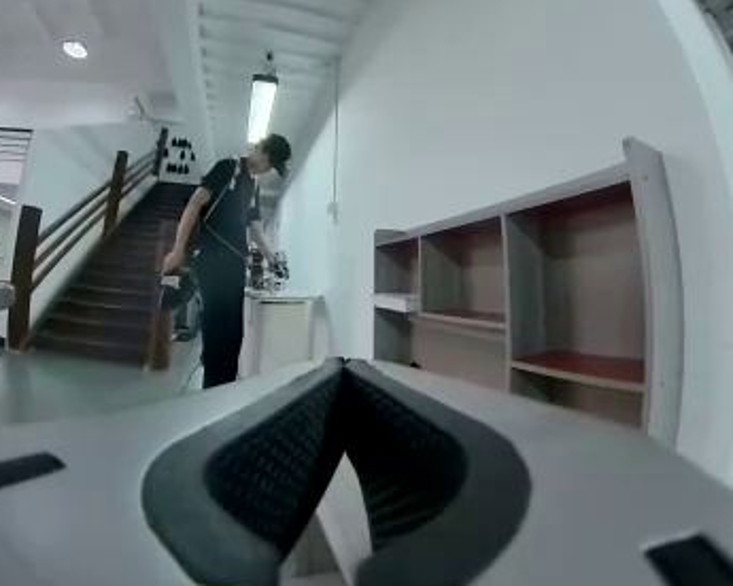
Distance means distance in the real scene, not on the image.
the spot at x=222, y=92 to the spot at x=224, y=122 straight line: 0.62m.
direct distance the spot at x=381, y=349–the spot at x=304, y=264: 1.95m.
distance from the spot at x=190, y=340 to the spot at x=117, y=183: 2.65m.
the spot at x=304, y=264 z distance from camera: 2.97m.
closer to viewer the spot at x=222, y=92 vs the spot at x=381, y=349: The spot at x=381, y=349.
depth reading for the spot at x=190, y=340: 3.87m.
